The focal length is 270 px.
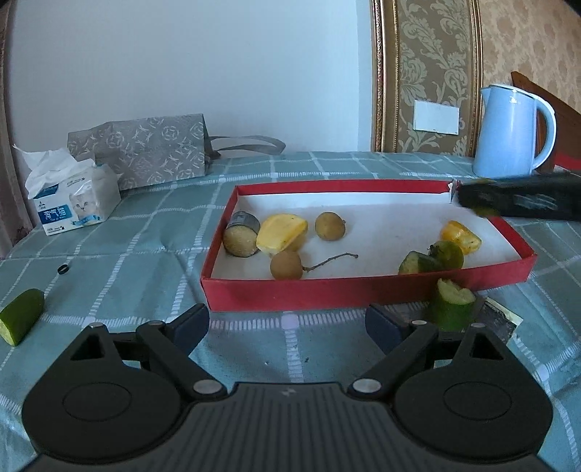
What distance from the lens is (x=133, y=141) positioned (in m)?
0.416

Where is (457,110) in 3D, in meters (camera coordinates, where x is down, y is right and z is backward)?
(-0.406, 0.523, -0.647)

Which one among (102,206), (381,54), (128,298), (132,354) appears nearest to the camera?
(132,354)

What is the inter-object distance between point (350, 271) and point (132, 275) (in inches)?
8.37

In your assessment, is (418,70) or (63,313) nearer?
(63,313)

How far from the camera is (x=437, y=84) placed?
0.607 metres

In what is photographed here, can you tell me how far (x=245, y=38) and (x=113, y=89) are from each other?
1.371 feet

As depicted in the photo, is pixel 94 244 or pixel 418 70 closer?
pixel 94 244

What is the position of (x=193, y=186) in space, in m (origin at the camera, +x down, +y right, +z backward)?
(-0.095, -0.163, -0.438)

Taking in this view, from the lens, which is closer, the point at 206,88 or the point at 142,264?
the point at 142,264

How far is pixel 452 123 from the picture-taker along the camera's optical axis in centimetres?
67.1

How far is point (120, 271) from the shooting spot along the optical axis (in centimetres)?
24.6

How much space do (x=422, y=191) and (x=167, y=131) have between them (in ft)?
1.417

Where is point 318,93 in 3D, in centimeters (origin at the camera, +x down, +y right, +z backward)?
(-42.4, 8.7, -69.0)

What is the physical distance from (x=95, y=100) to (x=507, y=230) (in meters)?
1.008

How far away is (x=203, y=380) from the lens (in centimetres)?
6.3

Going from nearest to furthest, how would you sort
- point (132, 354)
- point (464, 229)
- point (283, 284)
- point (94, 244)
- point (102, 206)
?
point (132, 354) < point (283, 284) < point (464, 229) < point (94, 244) < point (102, 206)

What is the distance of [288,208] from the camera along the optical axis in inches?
13.74

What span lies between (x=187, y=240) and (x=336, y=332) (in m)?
0.195

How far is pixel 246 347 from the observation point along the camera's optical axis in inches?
6.91

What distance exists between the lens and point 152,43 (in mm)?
546

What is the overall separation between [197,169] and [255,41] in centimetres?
44.8

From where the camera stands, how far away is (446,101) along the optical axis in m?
0.634
